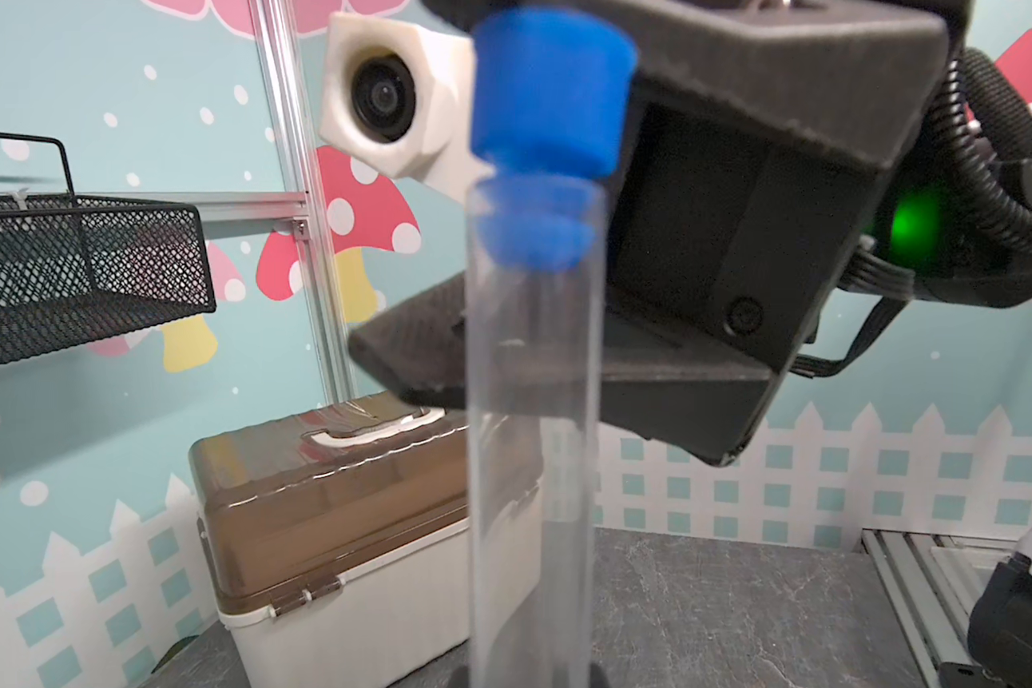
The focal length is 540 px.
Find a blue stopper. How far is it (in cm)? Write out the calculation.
Location: (554, 61)
Edges: (474, 84), (627, 98)
Apparent span = sqrt((627 - 474)^2 + (98 - 84)^2) = 154 px
True span ≈ 1.7 cm
Depth = focal length * true span / apparent span = 540 * 1.7 / 154 = 6.0 cm
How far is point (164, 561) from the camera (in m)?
0.602
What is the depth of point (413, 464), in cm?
48.0
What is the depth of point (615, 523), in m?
0.768
